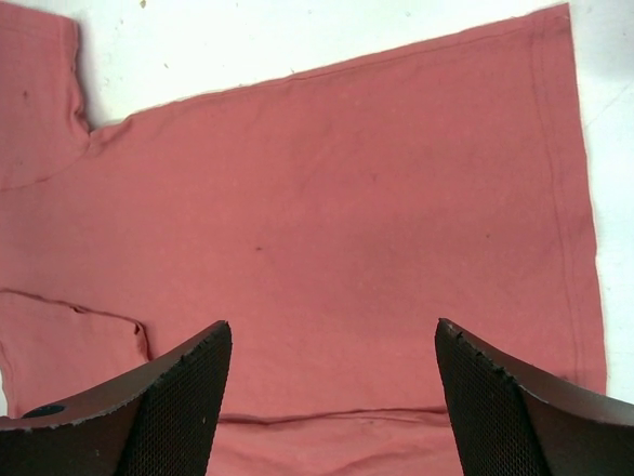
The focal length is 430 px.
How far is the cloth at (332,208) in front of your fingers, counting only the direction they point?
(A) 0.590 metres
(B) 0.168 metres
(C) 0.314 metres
B

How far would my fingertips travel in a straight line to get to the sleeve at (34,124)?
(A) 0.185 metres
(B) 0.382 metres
B

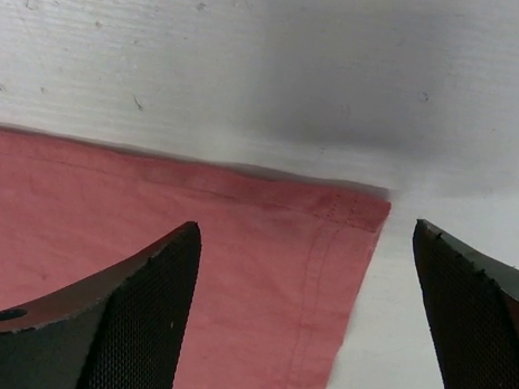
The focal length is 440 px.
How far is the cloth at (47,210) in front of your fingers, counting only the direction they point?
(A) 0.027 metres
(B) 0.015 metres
B

